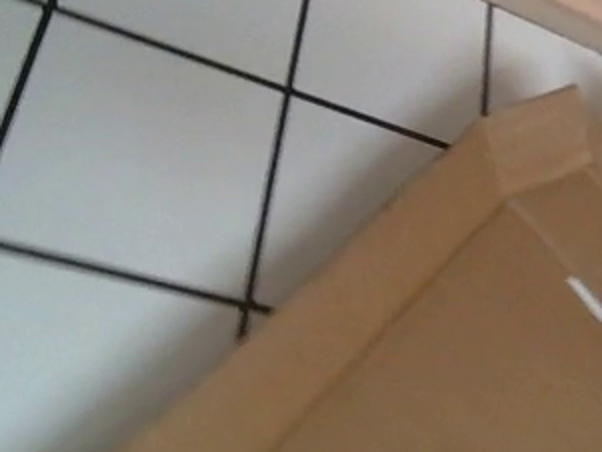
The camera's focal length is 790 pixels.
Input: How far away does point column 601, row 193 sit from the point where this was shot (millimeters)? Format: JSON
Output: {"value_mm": 396}
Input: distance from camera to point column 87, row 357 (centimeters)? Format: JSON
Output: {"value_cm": 28.8}
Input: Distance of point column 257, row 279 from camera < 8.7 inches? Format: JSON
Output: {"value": false}
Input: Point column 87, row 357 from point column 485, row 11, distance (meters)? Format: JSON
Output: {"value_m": 0.267}
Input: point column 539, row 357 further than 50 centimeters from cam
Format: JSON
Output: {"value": false}
